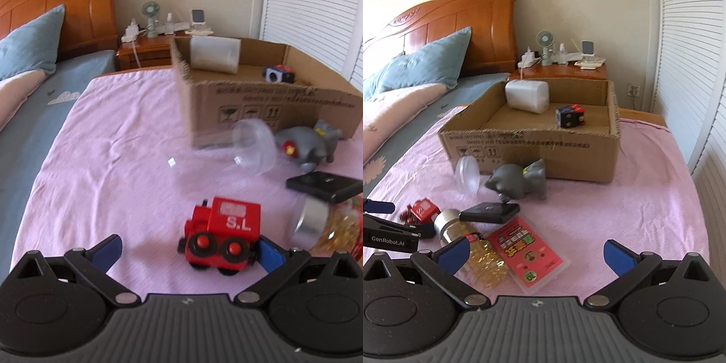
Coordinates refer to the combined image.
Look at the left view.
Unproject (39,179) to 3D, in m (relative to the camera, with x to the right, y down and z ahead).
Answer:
(-0.166, -0.003, 0.204)

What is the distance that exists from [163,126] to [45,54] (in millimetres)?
828

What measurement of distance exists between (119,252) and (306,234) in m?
0.133

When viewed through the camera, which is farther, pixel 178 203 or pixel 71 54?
pixel 71 54

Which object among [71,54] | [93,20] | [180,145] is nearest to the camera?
[180,145]

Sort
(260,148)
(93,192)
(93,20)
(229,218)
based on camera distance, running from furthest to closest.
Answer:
1. (93,20)
2. (93,192)
3. (260,148)
4. (229,218)

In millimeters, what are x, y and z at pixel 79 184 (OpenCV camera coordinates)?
(-105, 2, 196)

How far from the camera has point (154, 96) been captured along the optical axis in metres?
0.301

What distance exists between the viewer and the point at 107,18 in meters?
0.723

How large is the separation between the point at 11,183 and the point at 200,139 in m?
0.371

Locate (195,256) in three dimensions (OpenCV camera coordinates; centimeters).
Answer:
(0.8, 4.3, 11.4)

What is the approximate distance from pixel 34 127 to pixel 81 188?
0.396 metres

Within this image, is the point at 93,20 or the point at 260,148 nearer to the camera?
the point at 260,148

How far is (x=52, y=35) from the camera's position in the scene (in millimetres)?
632

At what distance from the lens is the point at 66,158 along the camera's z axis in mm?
223

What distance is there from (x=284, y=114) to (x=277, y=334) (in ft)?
0.674

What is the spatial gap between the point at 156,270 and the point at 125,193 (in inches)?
3.06

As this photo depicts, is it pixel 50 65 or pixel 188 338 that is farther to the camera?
pixel 50 65

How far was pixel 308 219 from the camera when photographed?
4.80 inches

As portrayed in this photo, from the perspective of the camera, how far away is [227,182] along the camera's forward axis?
19.1 cm

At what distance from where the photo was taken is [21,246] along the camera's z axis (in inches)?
5.94

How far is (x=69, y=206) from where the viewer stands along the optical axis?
0.180m

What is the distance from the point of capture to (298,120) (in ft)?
0.651
